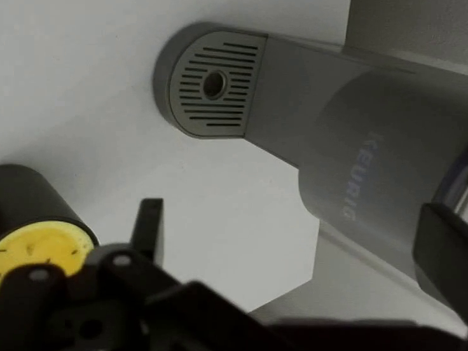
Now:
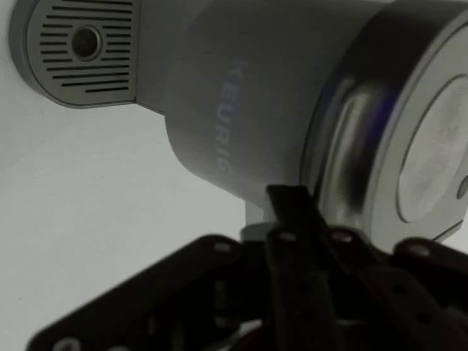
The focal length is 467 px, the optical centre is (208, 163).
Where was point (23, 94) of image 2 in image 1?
[155, 121]
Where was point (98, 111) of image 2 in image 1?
[209, 141]
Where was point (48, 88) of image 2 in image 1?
[179, 120]
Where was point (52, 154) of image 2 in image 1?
[167, 172]
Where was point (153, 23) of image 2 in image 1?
[273, 73]
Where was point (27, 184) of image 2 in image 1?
[143, 195]
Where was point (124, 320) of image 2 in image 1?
on the gripper
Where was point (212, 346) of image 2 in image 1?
on the gripper
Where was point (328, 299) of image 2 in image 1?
on the gripper
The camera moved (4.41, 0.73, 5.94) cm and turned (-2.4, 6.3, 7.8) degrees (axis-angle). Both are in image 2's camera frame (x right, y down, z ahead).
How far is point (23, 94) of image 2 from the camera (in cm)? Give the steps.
In image 1: (155, 121)
Lens distortion: small
With the camera's turn undone = (155, 121) rotated by (2.4, -6.3, -7.8) degrees = (95, 112)
Disparity in x = 95 - 23 = 72 px
Pixels from centre = 95 - 208 = -113 px
Depth = (focal length * move right - pixels from centre * move ahead) / disparity = (467 * 4.41 - (-113) * 5.94) / 72 = (2059.47 - (-671.22)) / 72 = 2730.69 / 72 = 37.9 cm
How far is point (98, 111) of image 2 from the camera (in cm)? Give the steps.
In image 1: (209, 141)
Lens distortion: small
With the camera's turn undone = (209, 141) rotated by (2.4, -6.3, -7.8) degrees = (153, 125)
Disparity in x = 153 - 98 = 55 px
Pixels from centre = 153 - 208 = -55 px
Depth = (focal length * move right - pixels from centre * move ahead) / disparity = (467 * 4.41 - (-55) * 5.94) / 55 = (2059.47 - (-326.7)) / 55 = 2386.17 / 55 = 43.4 cm
